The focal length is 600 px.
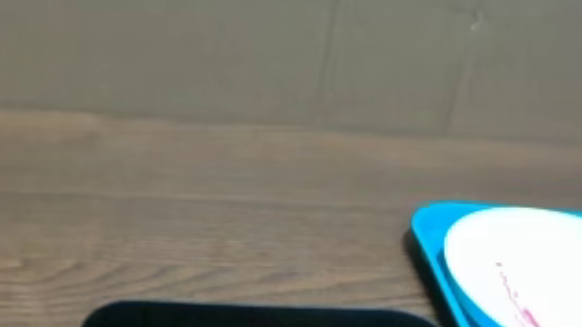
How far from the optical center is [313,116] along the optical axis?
0.647 meters

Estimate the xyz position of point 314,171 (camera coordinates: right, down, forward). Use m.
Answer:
(0.020, 0.008, 0.557)

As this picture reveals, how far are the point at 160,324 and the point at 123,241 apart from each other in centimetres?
12.5

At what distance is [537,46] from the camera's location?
2.161ft

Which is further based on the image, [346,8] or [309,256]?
[346,8]

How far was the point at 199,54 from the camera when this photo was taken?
1.956ft

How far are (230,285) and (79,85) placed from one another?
30.9 centimetres

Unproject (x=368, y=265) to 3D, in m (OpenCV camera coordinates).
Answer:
(0.053, 0.073, 0.438)

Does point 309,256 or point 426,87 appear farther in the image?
point 426,87

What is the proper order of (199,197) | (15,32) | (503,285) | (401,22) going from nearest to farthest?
(503,285)
(199,197)
(15,32)
(401,22)

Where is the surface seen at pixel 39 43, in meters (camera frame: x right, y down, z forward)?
(-0.247, -0.119, 0.562)

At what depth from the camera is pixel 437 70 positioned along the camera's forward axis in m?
0.650

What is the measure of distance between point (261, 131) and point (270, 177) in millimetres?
99

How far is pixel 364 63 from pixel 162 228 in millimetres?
301

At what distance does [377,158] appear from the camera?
604mm

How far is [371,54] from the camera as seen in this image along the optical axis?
630 millimetres

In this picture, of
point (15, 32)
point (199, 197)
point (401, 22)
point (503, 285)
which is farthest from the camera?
point (401, 22)

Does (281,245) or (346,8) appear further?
(346,8)

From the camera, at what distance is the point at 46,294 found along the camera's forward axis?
34.6 cm

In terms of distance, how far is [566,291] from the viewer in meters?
0.439

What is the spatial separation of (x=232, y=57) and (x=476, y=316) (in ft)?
1.139

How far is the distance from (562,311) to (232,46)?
1.204 feet

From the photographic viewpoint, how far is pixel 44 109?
58.7 cm
